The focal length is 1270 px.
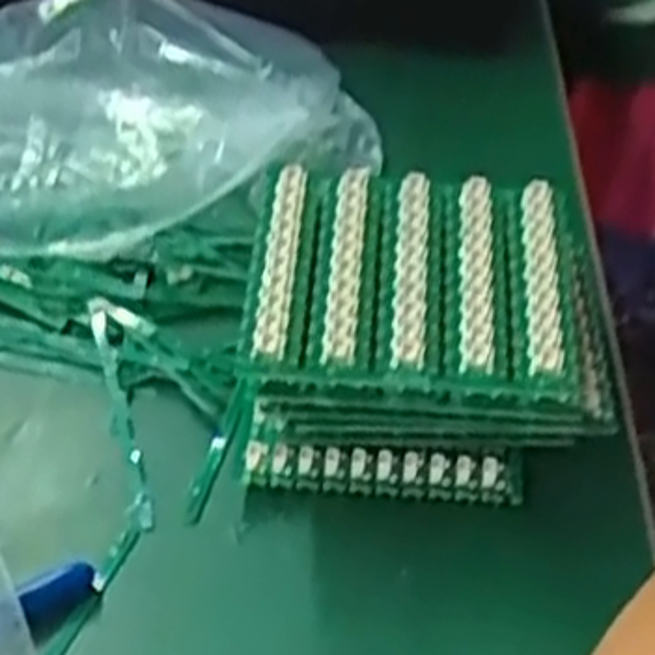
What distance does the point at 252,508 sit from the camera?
1.191ft

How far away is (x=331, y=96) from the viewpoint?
481mm

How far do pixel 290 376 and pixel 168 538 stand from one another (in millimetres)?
67

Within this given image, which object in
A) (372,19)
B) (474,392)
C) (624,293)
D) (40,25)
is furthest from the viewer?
(624,293)

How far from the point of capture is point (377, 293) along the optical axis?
0.35 metres

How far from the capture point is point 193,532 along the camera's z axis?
14.24 inches

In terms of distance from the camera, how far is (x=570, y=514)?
36.4 centimetres

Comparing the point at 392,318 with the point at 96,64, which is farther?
the point at 96,64

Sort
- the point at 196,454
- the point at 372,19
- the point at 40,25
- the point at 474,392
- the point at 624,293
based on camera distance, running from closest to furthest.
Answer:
the point at 474,392 < the point at 196,454 < the point at 40,25 < the point at 372,19 < the point at 624,293

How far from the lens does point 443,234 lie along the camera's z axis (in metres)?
0.37

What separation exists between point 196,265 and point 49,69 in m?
0.09

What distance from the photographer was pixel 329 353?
1.090ft

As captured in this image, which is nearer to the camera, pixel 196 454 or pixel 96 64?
pixel 196 454

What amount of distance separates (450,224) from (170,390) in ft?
0.33

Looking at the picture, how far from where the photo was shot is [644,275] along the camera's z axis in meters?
1.06

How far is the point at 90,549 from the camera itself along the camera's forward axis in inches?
13.96

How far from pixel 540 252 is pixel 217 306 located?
12.0cm

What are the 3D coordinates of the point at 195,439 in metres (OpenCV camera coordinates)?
(-0.040, 0.034, 0.385)

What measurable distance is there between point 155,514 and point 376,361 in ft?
0.27

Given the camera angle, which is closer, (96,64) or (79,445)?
(79,445)

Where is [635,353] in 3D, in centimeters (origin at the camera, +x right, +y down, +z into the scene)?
(21.2, 1.8, 86.6)

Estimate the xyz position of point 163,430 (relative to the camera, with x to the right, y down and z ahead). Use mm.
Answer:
(-50, 31, 385)
